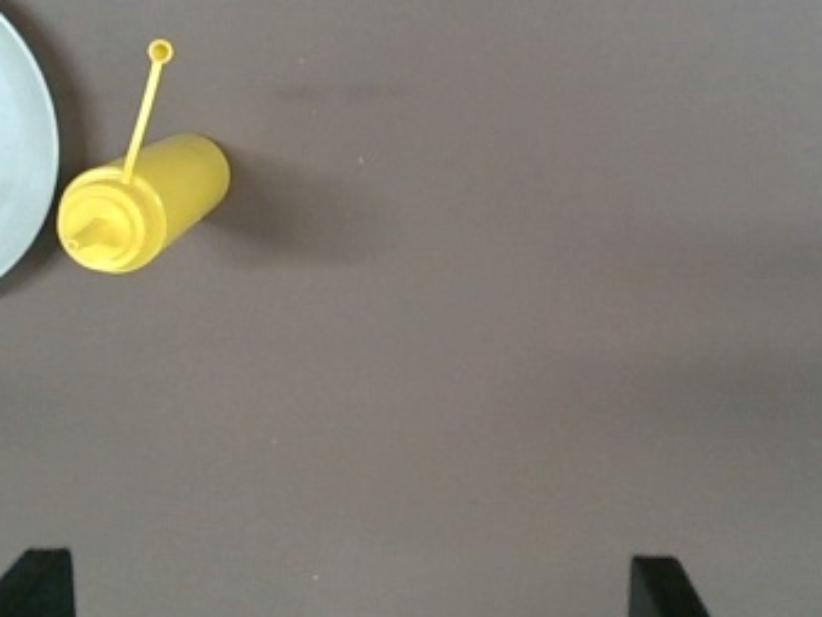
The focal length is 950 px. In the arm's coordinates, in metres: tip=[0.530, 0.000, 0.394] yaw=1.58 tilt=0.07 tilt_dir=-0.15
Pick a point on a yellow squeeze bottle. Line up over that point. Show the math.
Yellow squeeze bottle: pixel (125, 209)
Going straight down, the gripper lands at: (404, 210)
Error right in the picture ≈ -0.114 m
Error up in the picture ≈ 0.026 m
Picture right, in the arm's axes = (cos(yaw), sin(yaw)) = (cos(1.58), sin(1.58)) = (-0.009, 1.000)
Picture up, in the arm's axes = (-sin(yaw), cos(yaw)) = (-1.000, -0.009)
Move = error right × picture right + error up × picture up = -0.114 × (-0.009, 1.000) + 0.026 × (-1.000, -0.009) = (-0.025, -0.114) m
New position = tip + move = (0.530, 0.000) + (-0.025, -0.114) = (0.505, -0.114) m
Distance to move = √((-0.025)² + (-0.114)²) = 0.117 m
Lined up before the move (within 0.02 m)? 0.117 ≥ 0.02, so no
